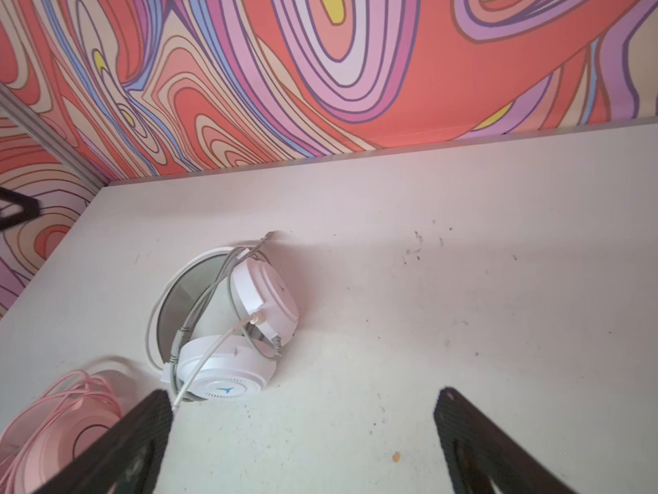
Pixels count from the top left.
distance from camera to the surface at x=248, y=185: 0.525m
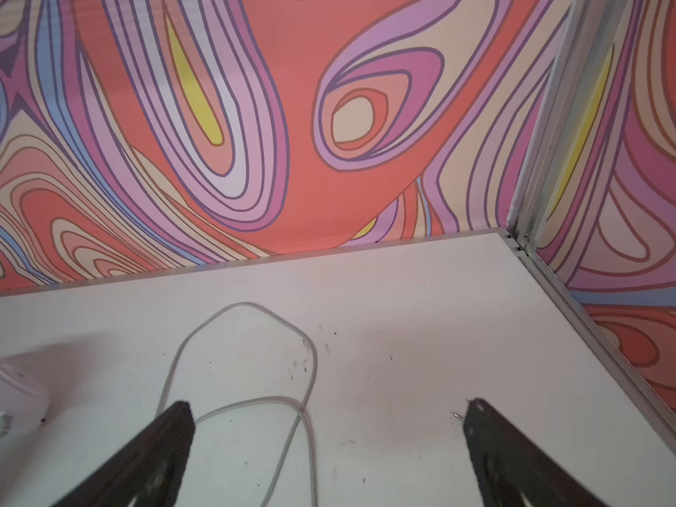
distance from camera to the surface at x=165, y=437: 0.078m
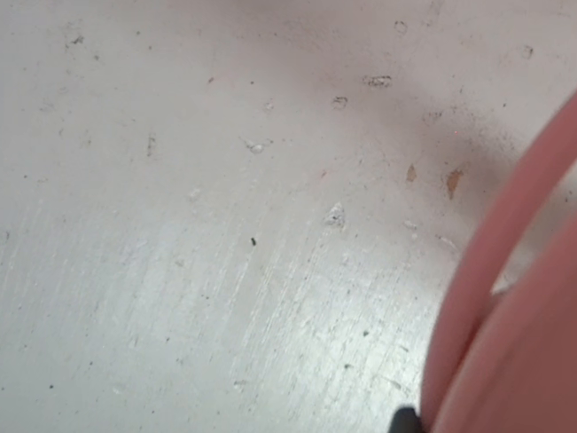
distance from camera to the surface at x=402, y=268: 0.178m
